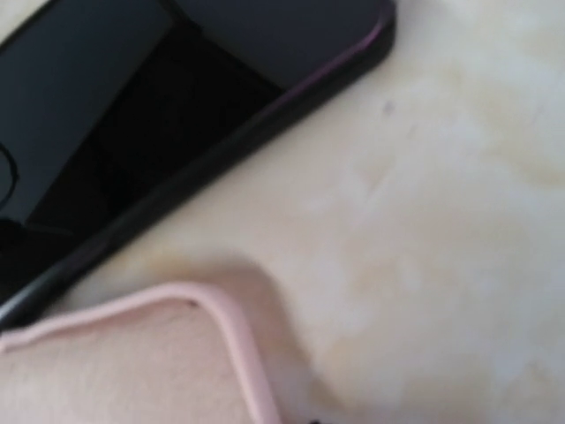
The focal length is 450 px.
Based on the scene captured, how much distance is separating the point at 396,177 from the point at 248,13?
0.168ft

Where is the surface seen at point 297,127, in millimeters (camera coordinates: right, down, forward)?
(4, -20, 105)

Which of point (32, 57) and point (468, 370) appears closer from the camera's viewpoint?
point (468, 370)

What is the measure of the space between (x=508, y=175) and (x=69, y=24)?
0.120 meters

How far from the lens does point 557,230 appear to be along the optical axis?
3.52 inches

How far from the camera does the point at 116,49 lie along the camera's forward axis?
0.108 metres

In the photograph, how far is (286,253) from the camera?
102 mm

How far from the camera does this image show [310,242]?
0.332 feet

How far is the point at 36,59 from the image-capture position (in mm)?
115

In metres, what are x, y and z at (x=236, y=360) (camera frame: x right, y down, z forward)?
(-0.009, 0.033, 0.096)

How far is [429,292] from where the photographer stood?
0.308ft

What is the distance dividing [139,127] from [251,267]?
42 mm

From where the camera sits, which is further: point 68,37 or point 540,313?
point 68,37

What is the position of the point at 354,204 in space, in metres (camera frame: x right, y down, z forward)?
(0.017, -0.002, 0.100)

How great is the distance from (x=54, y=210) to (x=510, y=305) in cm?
10.9

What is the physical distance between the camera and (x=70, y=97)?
0.109 m

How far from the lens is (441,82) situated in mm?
99

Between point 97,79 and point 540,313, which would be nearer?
point 540,313

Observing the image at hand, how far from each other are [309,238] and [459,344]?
4.0cm

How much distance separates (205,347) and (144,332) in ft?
0.052

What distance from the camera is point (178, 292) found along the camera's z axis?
10.0 centimetres
